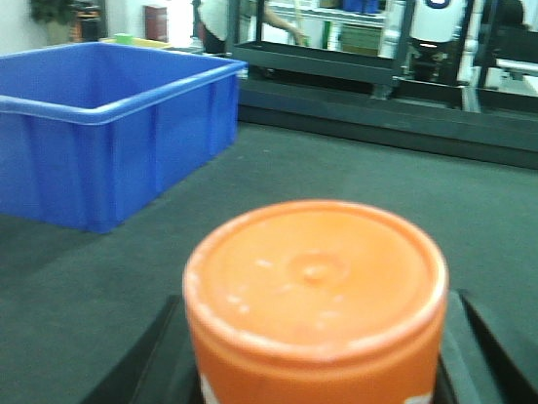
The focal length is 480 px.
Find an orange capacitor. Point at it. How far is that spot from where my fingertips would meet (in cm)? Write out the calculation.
Where the fingertips would meet: at (311, 312), depth ≈ 12.0 cm
Orange capacitor: at (317, 316), depth ≈ 7.1 cm
Ahead = object depth - fingertip depth = 7.1 - 12.0 = -4.9 cm
Right of the fingertips ≈ 0.1 cm
Down from the fingertips ≈ -1.2 cm
Total distance = sqrt(ahead^2 + right^2 + down^2) = sqrt((-4.9)^2 + 0.1^2 + (-1.2)^2) = 5.0 cm
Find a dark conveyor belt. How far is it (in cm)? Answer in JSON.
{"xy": [507, 228], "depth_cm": 77.6}
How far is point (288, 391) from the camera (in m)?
0.068
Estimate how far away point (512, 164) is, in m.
1.056
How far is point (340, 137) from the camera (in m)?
1.121
